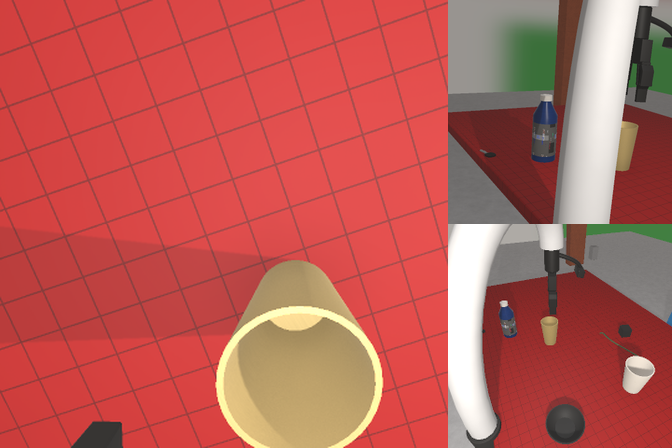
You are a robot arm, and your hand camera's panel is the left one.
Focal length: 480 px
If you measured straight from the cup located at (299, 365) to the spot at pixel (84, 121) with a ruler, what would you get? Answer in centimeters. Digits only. 19.3
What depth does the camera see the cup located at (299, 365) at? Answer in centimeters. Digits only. 26.8
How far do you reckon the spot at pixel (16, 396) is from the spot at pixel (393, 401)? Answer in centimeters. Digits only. 25.4
